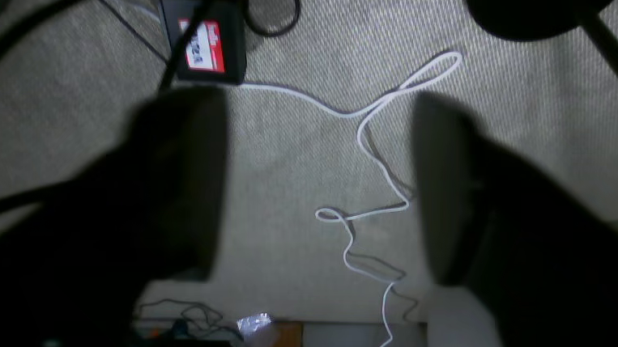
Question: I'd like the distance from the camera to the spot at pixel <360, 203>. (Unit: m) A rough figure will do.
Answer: It's roughly 0.93 meters from the lens.

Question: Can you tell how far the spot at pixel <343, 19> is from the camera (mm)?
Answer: Close to 603 millimeters.

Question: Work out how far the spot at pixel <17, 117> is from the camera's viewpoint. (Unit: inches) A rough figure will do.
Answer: Depth: 30 inches.

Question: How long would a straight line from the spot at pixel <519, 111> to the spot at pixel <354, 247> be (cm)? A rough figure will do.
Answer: About 50 centimeters.

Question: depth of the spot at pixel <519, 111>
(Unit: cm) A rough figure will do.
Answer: Roughly 73 centimeters.

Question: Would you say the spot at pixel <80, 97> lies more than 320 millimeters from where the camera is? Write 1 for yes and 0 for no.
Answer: 1

